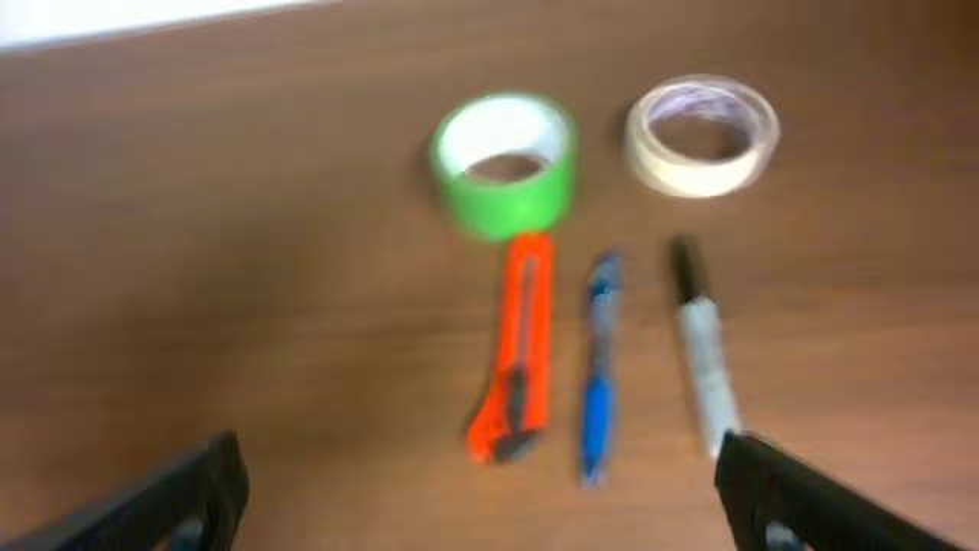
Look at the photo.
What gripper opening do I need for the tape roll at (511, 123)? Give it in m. Something like 0.089 m.
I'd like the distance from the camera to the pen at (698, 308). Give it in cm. Close to 29.7 cm.
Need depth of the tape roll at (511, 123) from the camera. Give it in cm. The tape roll at (511, 123) sits about 35.3 cm away.
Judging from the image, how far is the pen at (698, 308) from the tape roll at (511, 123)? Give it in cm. 17.7 cm or so.
